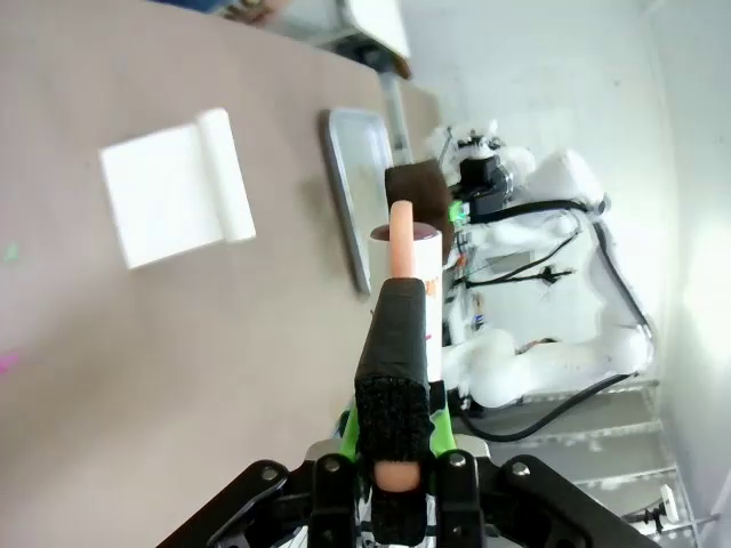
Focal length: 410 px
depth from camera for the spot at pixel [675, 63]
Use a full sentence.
Looking through the camera, the spot at pixel [675, 63] is about 2259 mm away.
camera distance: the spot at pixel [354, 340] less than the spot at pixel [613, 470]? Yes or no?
yes
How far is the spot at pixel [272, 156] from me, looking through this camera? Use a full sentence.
The camera sees the spot at pixel [272, 156] at a depth of 533 mm.
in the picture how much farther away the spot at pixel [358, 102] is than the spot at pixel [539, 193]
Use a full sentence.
The spot at pixel [358, 102] is more remote from the camera than the spot at pixel [539, 193] by 145 mm.
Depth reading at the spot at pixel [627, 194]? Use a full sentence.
The z-distance from the camera to the spot at pixel [627, 194] is 3165 mm.
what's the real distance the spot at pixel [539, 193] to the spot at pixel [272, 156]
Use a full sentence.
Measured in 3D, the distance from the spot at pixel [539, 193] to the spot at pixel [272, 156] is 490 mm.
